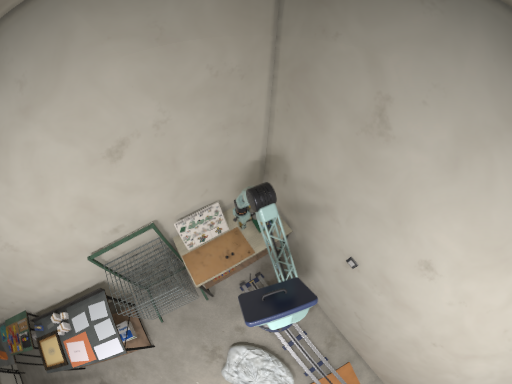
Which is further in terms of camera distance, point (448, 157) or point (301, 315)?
point (301, 315)

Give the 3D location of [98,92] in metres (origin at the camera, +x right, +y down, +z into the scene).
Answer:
(-0.705, -0.445, 0.618)

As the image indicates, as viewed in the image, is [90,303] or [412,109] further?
[90,303]

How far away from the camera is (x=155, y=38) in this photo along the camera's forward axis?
2.000 ft

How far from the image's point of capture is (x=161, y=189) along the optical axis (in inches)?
50.06

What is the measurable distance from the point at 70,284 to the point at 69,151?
5.078 feet

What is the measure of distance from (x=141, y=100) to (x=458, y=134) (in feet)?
4.35

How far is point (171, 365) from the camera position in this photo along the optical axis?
1.53 meters

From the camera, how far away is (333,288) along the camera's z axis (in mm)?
1619

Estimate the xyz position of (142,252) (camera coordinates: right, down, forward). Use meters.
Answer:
(-0.986, 0.526, 1.487)

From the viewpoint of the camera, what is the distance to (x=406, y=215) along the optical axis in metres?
0.74

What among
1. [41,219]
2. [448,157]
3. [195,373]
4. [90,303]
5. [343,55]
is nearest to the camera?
[448,157]

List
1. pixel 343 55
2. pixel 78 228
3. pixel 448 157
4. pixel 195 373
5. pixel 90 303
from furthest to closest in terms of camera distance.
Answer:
pixel 195 373, pixel 90 303, pixel 78 228, pixel 343 55, pixel 448 157

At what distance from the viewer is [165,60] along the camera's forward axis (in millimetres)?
717

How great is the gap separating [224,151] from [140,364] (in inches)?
103.21

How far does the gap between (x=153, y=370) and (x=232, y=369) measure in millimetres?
997

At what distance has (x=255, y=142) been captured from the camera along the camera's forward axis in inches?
59.04

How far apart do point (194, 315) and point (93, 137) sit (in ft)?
6.92

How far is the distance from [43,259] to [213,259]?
152.7 centimetres

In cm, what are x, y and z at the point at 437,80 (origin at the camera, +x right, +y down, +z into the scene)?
(60.7, -37.3, 39.3)

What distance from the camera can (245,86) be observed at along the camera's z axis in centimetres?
108.2

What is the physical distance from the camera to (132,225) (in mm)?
1317

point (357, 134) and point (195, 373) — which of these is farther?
point (195, 373)
